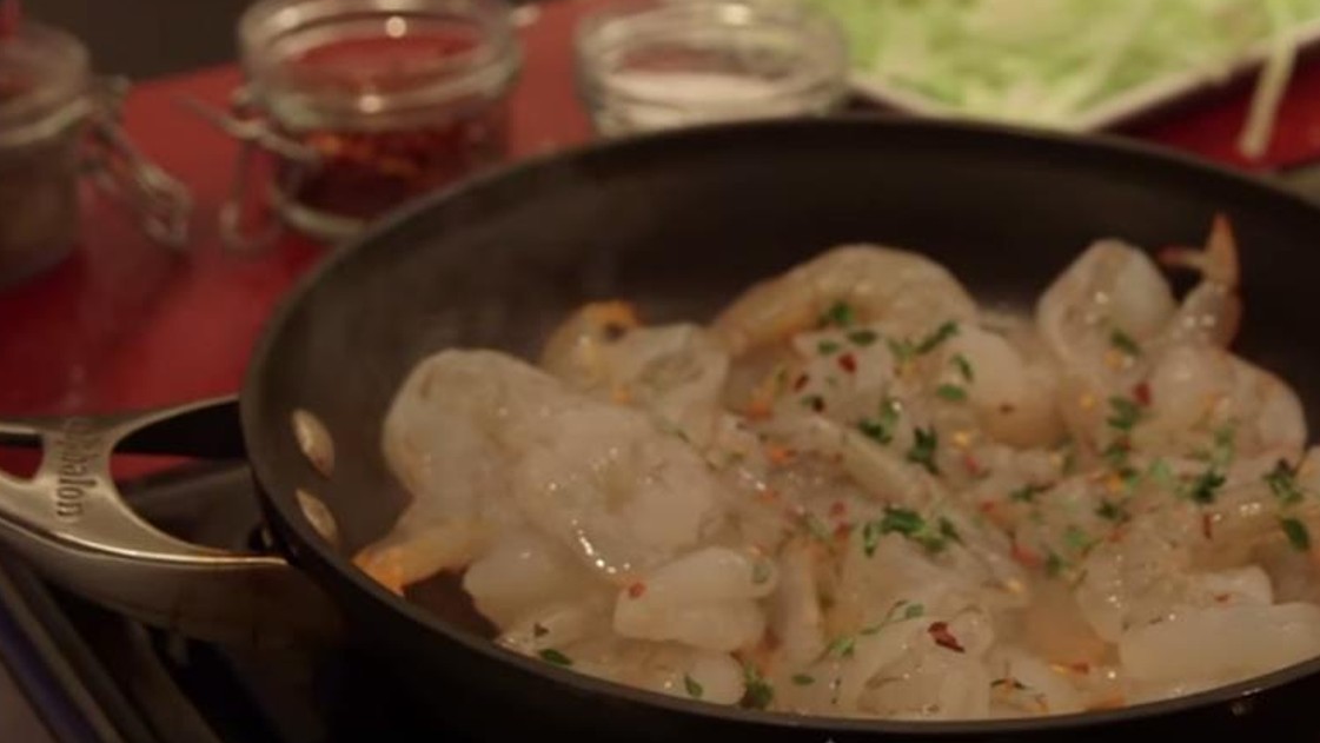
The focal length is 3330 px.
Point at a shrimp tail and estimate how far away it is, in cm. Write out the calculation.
Pixel: (1214, 285)
Edge pixels: (1215, 216), (1215, 343)
Size in pixels = 343 − 216 = 127 px
True size ≈ 2.9 cm
Depth = focal length × true size / size in pixels = 3330 × 2.9 / 127 = 76.0 cm
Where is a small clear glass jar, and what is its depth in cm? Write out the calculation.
Pixel: (366, 98)
Edge pixels: (220, 217), (509, 5)
Size in pixels = √((509 − 220)² + (217 − 5)²) = 358 px
True size ≈ 9.6 cm
Depth = focal length × true size / size in pixels = 3330 × 9.6 / 358 = 89.3 cm
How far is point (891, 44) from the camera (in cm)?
101.3
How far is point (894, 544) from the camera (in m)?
0.673
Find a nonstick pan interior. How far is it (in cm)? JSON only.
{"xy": [901, 200], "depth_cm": 80.2}
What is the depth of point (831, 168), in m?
0.797
